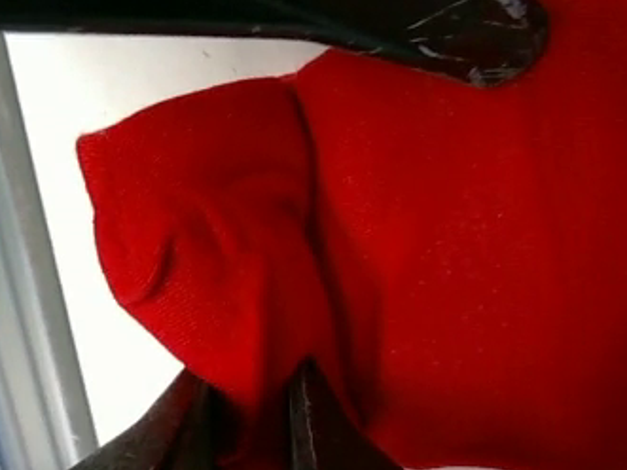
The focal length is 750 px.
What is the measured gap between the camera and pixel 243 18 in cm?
8.9

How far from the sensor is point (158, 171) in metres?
0.124

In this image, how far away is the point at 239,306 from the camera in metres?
0.122

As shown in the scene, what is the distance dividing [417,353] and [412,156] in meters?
0.033

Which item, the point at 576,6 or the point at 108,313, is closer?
the point at 576,6

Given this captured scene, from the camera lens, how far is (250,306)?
12.2 cm

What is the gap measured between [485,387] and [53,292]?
0.157 m

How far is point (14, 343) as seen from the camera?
26.3 centimetres

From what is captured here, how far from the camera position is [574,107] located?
0.332 ft

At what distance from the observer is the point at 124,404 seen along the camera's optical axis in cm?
22.5

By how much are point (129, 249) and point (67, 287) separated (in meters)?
0.113

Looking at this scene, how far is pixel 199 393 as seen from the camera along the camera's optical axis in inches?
4.72

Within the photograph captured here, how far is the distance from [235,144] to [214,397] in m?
0.043

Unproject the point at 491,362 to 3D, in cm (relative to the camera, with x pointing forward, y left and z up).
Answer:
(11.7, -2.8, -2.0)

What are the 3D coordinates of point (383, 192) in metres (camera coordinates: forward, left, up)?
(0.120, -0.011, 0.007)

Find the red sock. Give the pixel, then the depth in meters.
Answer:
(514,247), 0.111 meters

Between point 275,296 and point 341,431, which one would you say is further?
point 275,296

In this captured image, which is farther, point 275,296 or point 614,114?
point 275,296
